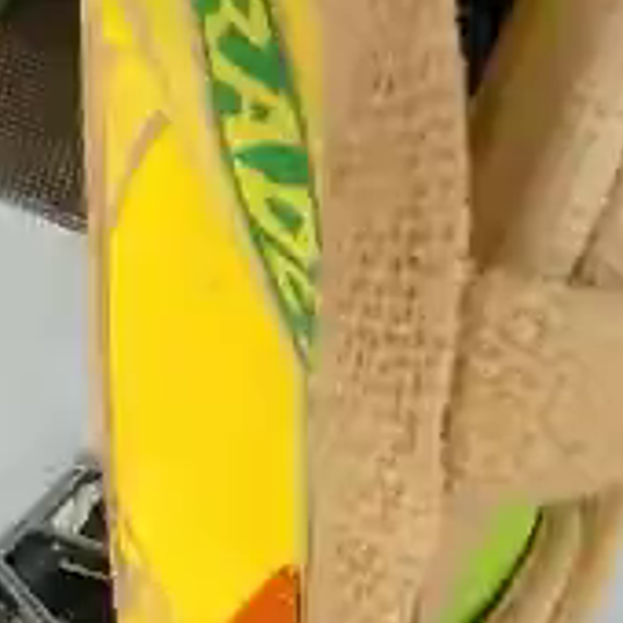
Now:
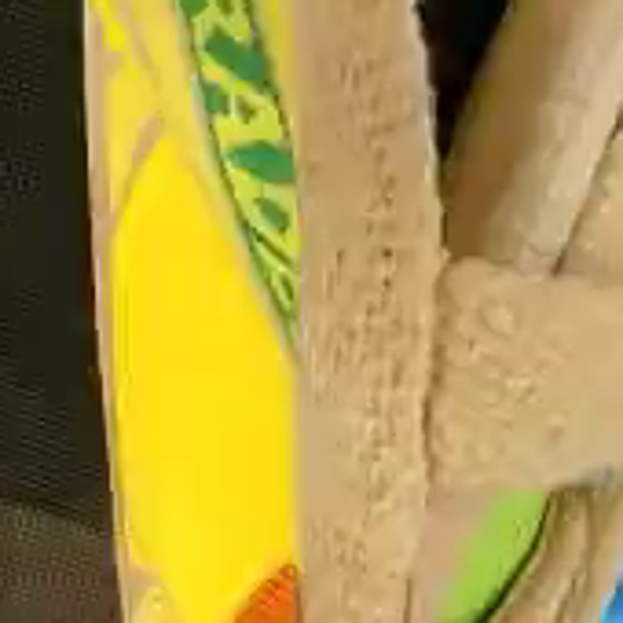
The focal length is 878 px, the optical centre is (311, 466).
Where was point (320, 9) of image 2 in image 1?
moved
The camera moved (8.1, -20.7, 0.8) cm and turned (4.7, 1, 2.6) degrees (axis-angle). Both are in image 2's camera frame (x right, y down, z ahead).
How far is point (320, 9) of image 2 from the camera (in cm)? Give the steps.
In image 1: it moved, so can't triangulate
Depth by eye ≈ 9.5 cm
